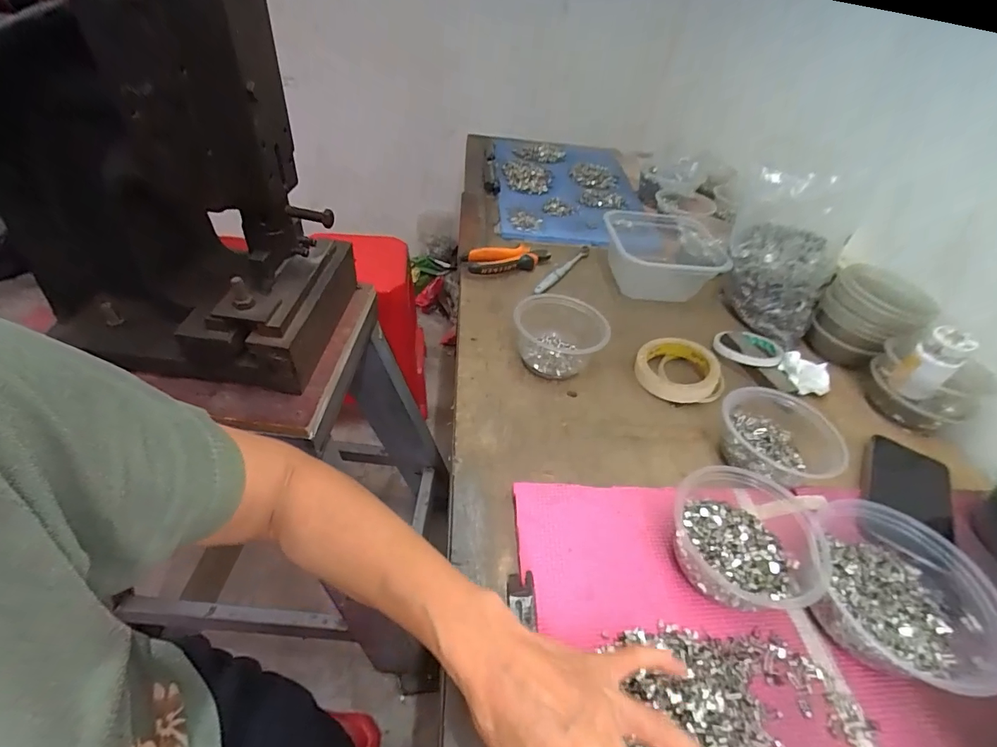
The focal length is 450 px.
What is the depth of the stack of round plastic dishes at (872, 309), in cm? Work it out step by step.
Edges: (835, 272), (927, 326)
Actual size ≈ 14.6 cm
Size in the image = sqrt((927 - 835)^2 + (326 - 272)^2) = 107 px
Distance from the camera = focal length * actual size / size in the image = 450 * 14.6 / 107 = 61.4 cm
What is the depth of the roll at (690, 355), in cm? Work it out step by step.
Edges: (633, 369), (721, 369)
Actual size ≈ 11.2 cm
Size in the image = 721 - 633 = 88 px
Distance from the camera = focal length * actual size / size in the image = 450 * 11.2 / 88 = 57.3 cm
